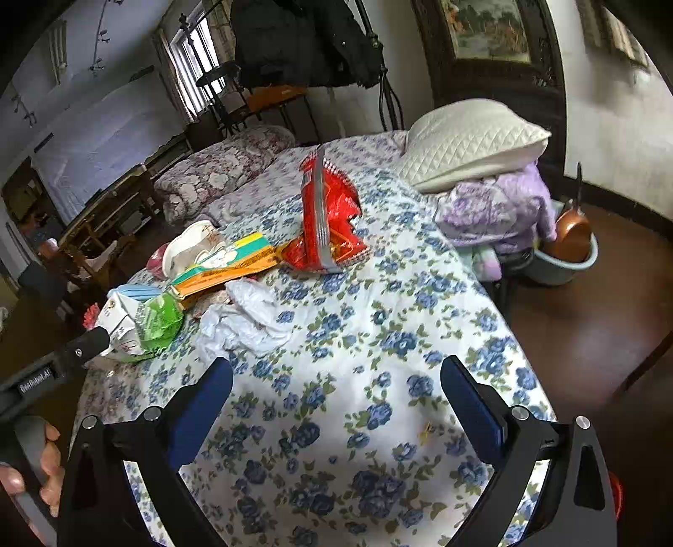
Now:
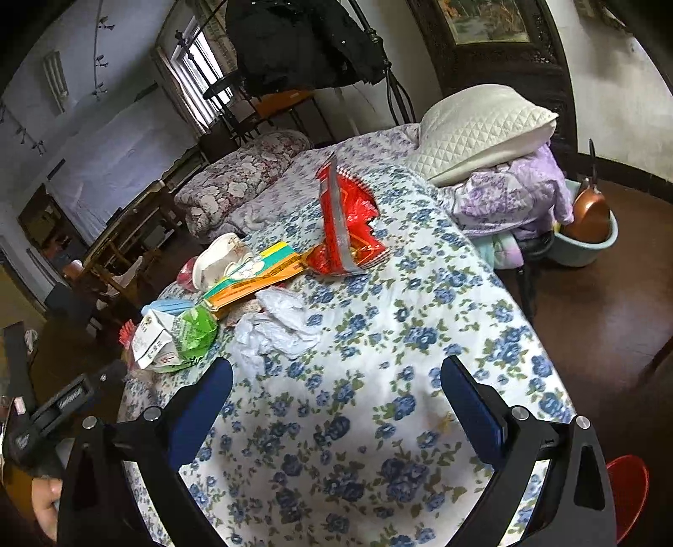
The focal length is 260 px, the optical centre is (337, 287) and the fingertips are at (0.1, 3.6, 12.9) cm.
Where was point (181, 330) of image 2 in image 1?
[145, 318]
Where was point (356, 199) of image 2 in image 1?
[339, 195]
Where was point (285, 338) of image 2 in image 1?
[253, 333]
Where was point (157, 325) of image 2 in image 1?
[120, 310]
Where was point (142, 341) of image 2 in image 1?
[104, 326]
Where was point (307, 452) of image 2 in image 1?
[272, 458]
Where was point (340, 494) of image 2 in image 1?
[308, 506]
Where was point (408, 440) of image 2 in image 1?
[383, 451]
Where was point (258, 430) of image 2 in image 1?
[220, 431]
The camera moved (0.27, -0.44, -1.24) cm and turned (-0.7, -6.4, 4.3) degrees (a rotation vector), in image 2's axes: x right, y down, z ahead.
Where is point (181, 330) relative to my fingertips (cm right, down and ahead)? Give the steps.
Same point in image 1: (145, 318)
Lens distortion: too large to triangulate
Estimated depth ≈ 21.8 cm
Right of the camera ≈ -15.2 cm
Down from the camera ≈ 4.3 cm
From the fingertips = (right, down, depth) - fingertips = (-15.2, 4.3, 21.8) - (0.1, 3.6, 12.9) = (-15.3, 0.7, 8.9) cm
Would closing now pinch that exact spot? no
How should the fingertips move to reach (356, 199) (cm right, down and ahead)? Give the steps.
Same point in image 1: (339, 195)
Lens distortion: small
Corrected for the turn = (339, 195) rotated by (0.7, 6.4, -4.3) degrees = (361, 190)
Parallax in y = 190 - 199 = -9 px, too small to triangulate
Estimated depth ≈ 24.6 cm
Right of the camera ≈ 1.9 cm
Down from the camera ≈ -8.7 cm
From the fingertips = (right, down, depth) - fingertips = (1.9, -8.7, 24.6) - (0.1, 3.6, 12.9) = (1.8, -12.3, 11.7) cm
Would closing now pinch that exact spot? no
